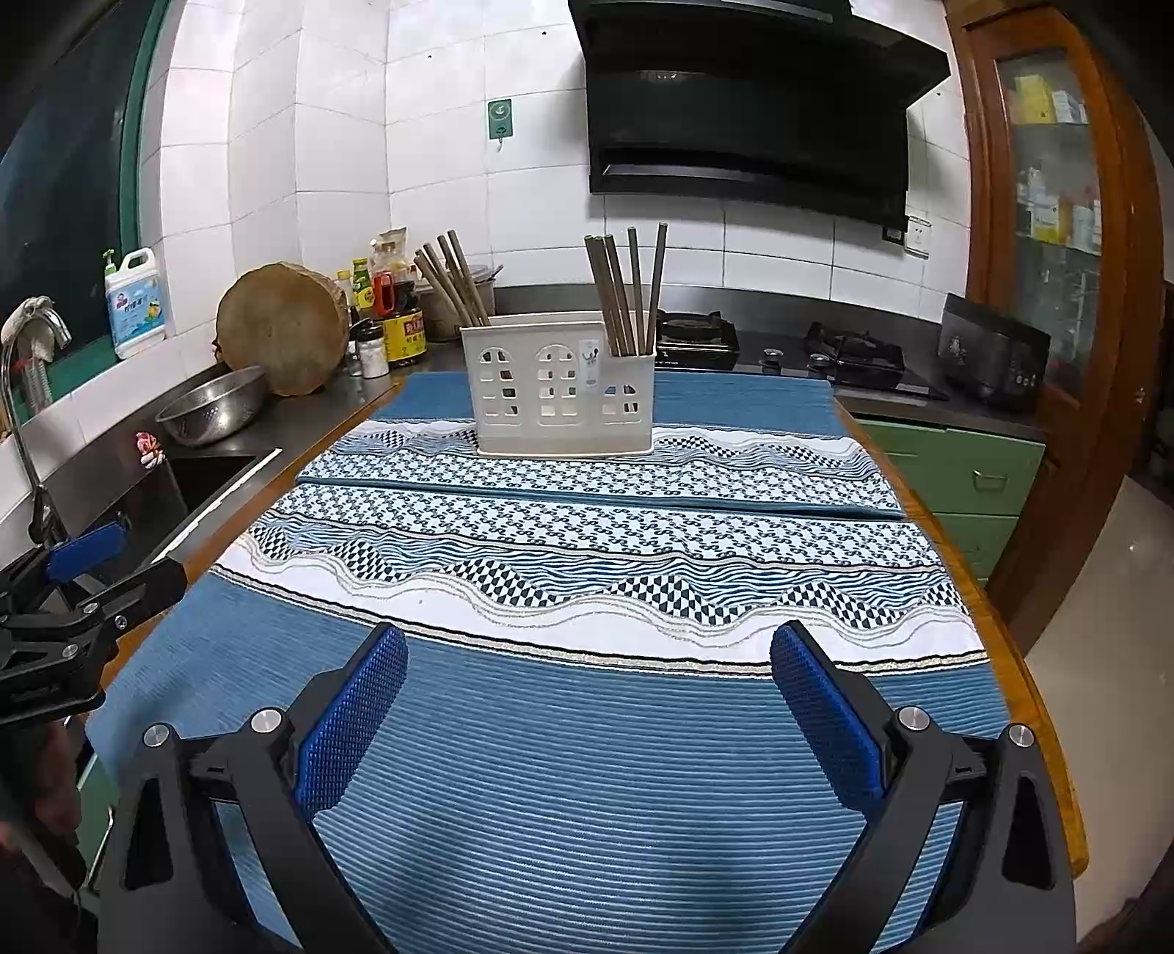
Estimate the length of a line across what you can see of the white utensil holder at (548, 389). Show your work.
True size ≈ 18.8 cm
Edges: (470, 386), (653, 383)
Apparent size = √((653 - 470)² + (386 - 383)²) = 183 px
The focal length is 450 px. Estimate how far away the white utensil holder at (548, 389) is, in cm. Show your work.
Depth = focal length · true size / apparent size = 450 · 18.8 / 183 = 46.2 cm
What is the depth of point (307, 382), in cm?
81.3
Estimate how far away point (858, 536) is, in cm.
34.7
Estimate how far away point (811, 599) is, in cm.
28.9
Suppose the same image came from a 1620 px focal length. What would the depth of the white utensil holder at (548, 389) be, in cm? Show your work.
Depth = focal length · true size / apparent size = 1620 · 18.8 / 183 = 166.4 cm
